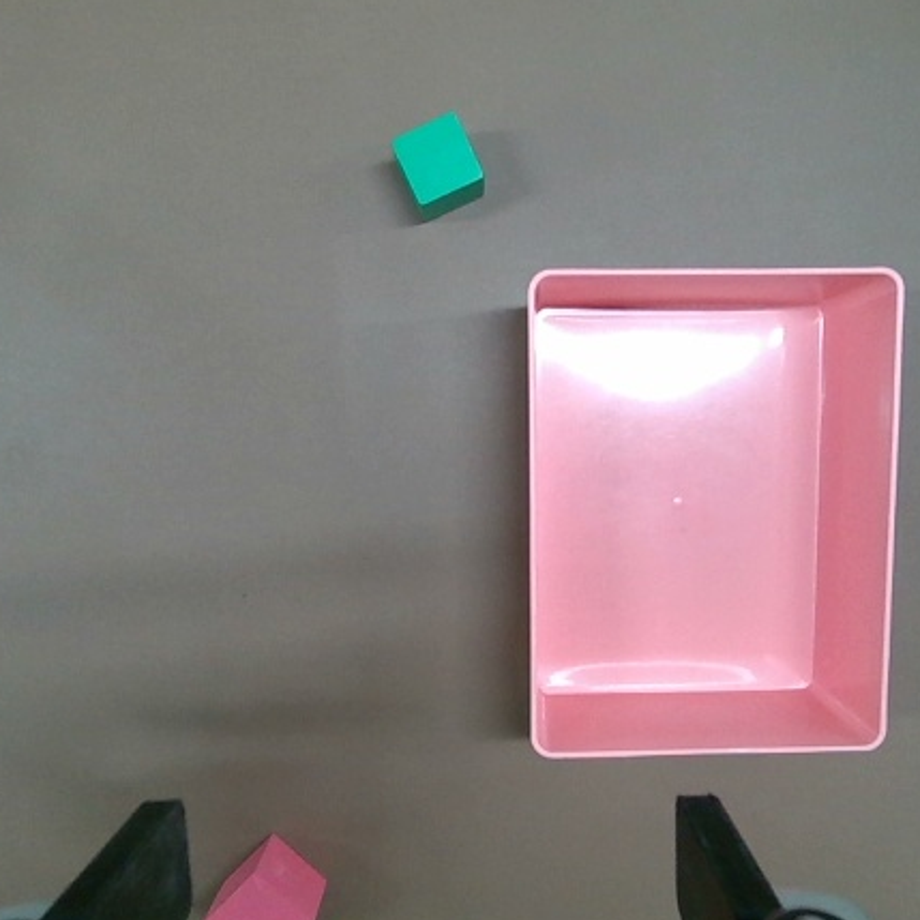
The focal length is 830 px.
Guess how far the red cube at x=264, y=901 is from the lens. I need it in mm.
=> 608 mm.
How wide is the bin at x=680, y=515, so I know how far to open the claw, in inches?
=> 10.0 in.
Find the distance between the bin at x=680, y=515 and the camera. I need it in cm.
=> 64.4 cm.
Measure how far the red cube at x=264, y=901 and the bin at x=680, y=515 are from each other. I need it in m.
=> 0.425 m.
